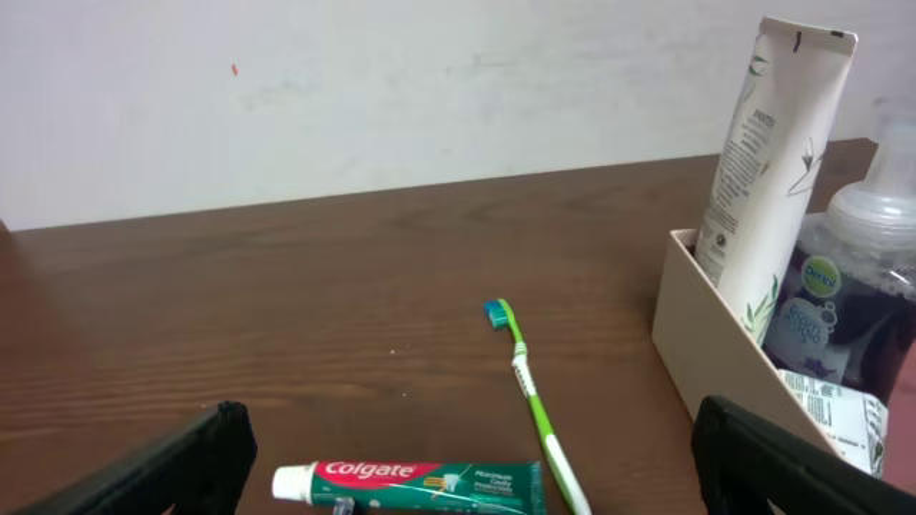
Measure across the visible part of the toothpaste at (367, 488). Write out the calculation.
True span ≈ 14.9 cm
Edges: (272, 488), (541, 488)
Span in the image = 541 − 272 = 269 px
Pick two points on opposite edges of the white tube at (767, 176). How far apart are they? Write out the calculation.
True span ≈ 4.7 cm
Edges: (719, 162), (811, 189)
Span in the image = √((811 − 719)² + (189 − 162)²) = 96 px
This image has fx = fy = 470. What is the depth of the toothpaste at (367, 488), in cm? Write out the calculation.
Depth = focal length × true span / span in the image = 470 × 14.9 / 269 = 26.0 cm
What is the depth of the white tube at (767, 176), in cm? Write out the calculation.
Depth = focal length × true span / span in the image = 470 × 4.7 / 96 = 23.0 cm
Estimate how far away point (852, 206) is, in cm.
23.9
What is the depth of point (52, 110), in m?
0.537
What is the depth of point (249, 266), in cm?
48.6
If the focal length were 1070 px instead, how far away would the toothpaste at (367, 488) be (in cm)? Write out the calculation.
Depth = focal length × true span / span in the image = 1070 × 14.9 / 269 = 59.3 cm
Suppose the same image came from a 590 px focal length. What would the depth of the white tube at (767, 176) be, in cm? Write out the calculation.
Depth = focal length × true span / span in the image = 590 × 4.7 / 96 = 28.9 cm
